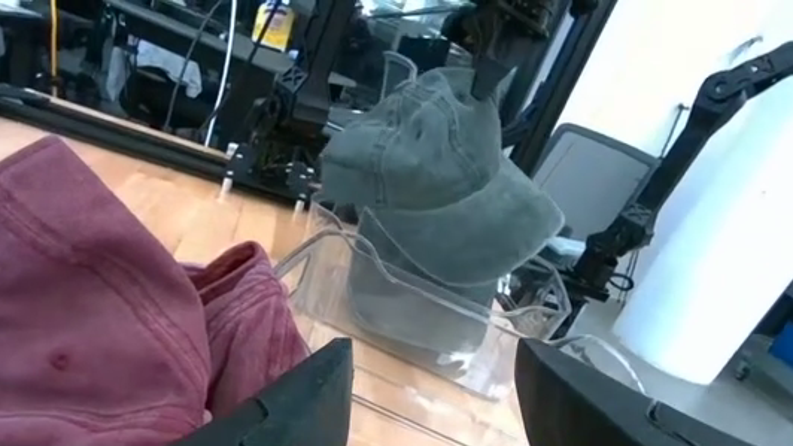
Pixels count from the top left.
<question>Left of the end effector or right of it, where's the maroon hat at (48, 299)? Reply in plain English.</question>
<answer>I'm going with left.</answer>
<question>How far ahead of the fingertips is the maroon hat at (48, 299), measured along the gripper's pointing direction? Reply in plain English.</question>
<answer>3.4 in in the pointing direction.</answer>
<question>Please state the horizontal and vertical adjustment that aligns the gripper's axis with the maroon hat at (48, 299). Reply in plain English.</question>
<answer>The gripper should go 5.8 in to the left and 0.9 in down.</answer>
